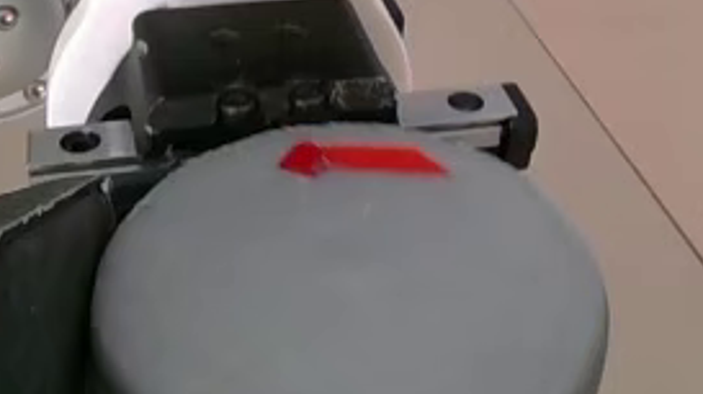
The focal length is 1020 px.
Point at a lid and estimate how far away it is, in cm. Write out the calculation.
Pixel: (354, 315)
Opposite edges: (96, 339), (603, 339)
Span in pixels = 603 − 96 = 507 px
True span ≈ 4.4 cm
Depth = focal length × true span / span in pixels = 1020 × 4.4 / 507 = 8.9 cm
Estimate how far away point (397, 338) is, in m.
0.09
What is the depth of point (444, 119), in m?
0.14
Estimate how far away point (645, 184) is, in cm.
47.6
